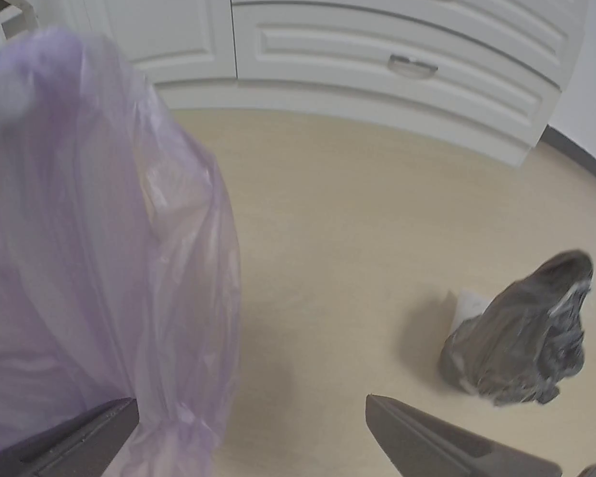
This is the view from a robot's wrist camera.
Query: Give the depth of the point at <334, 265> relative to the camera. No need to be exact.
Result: 0.30 meters
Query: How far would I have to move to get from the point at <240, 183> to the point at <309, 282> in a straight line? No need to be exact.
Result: 0.21 meters
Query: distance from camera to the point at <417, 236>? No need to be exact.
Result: 0.36 meters
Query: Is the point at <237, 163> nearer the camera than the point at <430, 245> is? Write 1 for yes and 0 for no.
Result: 0
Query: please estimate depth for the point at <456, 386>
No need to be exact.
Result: 0.20 meters
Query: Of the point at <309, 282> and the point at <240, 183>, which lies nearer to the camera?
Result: The point at <309, 282>
